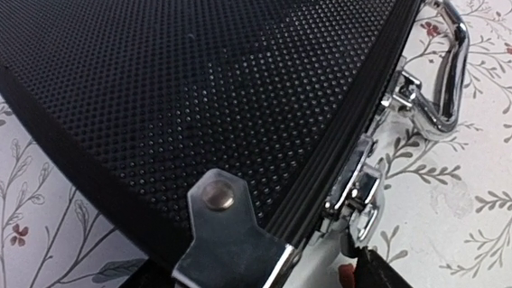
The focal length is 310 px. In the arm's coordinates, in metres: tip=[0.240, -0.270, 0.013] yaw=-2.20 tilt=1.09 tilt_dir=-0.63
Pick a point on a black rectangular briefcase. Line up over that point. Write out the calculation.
Black rectangular briefcase: pixel (196, 52)
Going straight down, the gripper lands at: (265, 267)
Offset right in the picture ~ -0.020 m
Offset up in the picture ~ 0.052 m
Picture right, in the arm's axes = (cos(yaw), sin(yaw)) = (cos(-2.20), sin(-2.20)) = (-0.589, -0.808)
Picture up, in the arm's axes = (-sin(yaw), cos(yaw)) = (0.808, -0.589)
Move = offset right * picture right + offset up * picture up = -0.020 * (-0.589, -0.808) + 0.052 * (0.808, -0.589) = (0.054, -0.014) m
New position = tip + move = (0.240, -0.270) + (0.054, -0.014) = (0.294, -0.284) m
Length of the move = sqrt(0.054**2 + (-0.014)**2) = 0.056 m
Lined up to begin with (within 0.02 m)? 0.056 >= 0.02, so no
